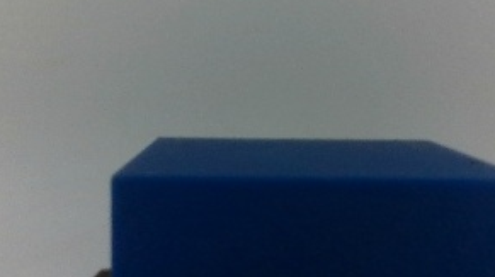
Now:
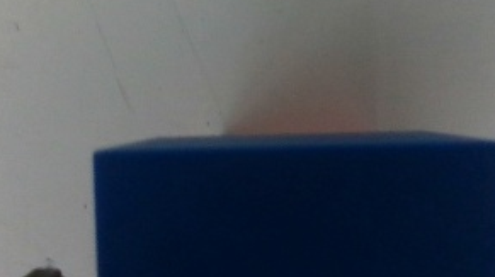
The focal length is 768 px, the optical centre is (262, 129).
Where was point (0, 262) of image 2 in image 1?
out of view
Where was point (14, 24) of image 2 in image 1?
out of view
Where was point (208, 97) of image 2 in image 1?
out of view
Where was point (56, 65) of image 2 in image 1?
out of view
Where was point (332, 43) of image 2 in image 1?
out of view
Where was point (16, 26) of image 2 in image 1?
out of view
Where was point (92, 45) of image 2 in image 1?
out of view
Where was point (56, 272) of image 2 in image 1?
on the gripper
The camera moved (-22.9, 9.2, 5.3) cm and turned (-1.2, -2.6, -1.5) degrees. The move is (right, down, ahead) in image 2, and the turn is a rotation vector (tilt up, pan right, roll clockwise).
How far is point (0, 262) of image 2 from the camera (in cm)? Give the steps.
Match in image 1: out of view, so can't triangulate
Depth by eye ≈ 23.0 cm
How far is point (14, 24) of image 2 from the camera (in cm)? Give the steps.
Match in image 1: out of view, so can't triangulate
Depth by eye ≈ 22.6 cm
